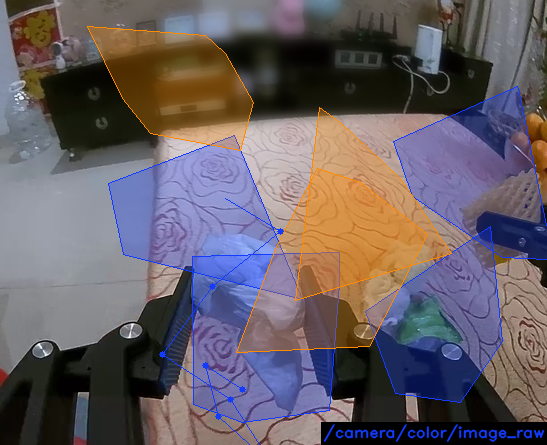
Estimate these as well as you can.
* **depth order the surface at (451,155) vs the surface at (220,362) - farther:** the surface at (451,155)
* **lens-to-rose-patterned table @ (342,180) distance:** 15.9 inches
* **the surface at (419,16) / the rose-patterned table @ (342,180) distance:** 73.1 inches
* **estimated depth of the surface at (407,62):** 48.2 inches
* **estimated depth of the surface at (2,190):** 40.1 inches
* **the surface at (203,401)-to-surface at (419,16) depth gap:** 49.4 inches
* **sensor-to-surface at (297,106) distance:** 48.1 inches
